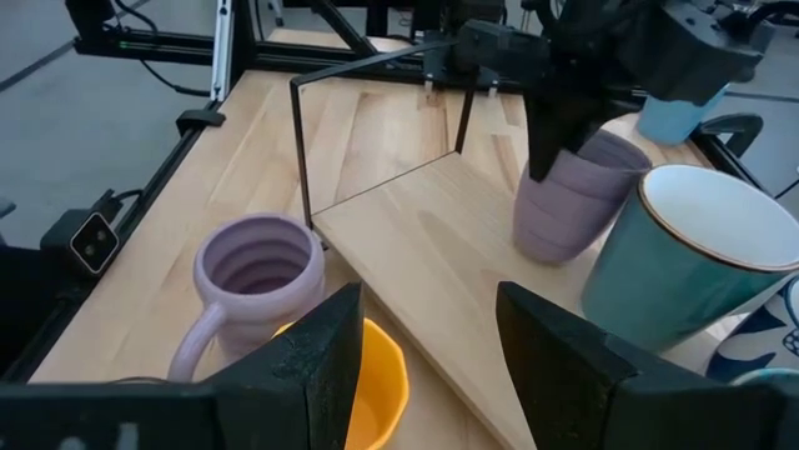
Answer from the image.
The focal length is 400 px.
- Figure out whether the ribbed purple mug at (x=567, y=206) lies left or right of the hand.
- right
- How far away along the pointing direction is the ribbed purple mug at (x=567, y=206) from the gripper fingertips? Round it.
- 0.19 m
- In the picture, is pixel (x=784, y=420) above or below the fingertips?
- below
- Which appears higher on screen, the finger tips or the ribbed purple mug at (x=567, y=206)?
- the ribbed purple mug at (x=567, y=206)
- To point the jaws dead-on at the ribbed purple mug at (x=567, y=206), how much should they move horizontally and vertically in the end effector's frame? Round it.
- right: 0.12 m, down: 0.04 m
